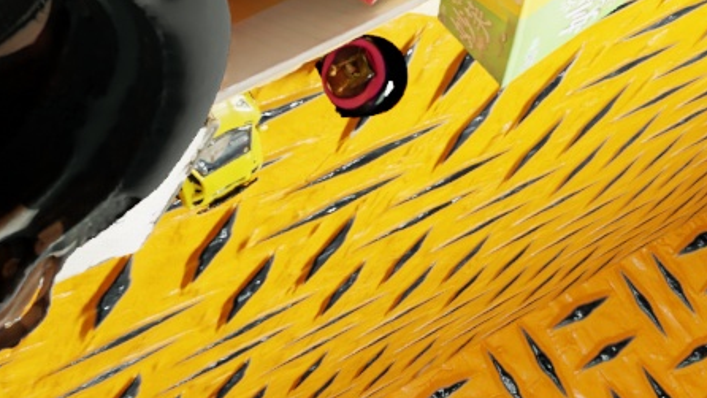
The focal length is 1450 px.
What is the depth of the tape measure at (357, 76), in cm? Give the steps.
Opposite edges: (318, 71), (407, 71)
Physical span ≈ 6.1 cm
Span in pixels = 407 − 318 = 89 px
Depth = focal length × physical span / span in pixels = 1450 × 6.1 / 89 = 99.4 cm
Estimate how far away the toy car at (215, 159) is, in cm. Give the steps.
Opposite edges: (248, 94), (201, 210)
Physical span ≈ 8.3 cm
Span in pixels = √((248 − 201)² + (210 − 94)²) = 125 px
Depth = focal length × physical span / span in pixels = 1450 × 8.3 / 125 = 96.3 cm
